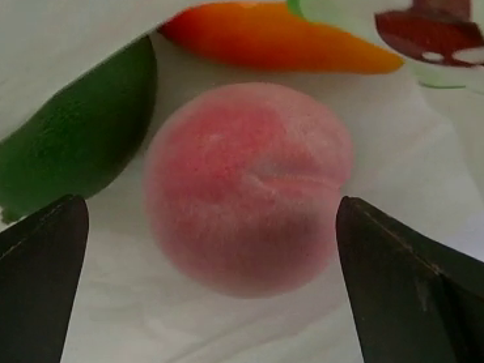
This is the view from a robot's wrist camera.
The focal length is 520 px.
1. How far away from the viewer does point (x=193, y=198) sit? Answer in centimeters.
15.7cm
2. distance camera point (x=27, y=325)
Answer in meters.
0.105m
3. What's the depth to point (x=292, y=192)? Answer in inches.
6.2in
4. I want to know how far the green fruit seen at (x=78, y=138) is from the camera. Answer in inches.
6.8in
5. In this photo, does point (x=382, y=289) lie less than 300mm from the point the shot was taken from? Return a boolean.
True
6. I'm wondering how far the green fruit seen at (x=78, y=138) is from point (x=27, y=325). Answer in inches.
3.2in
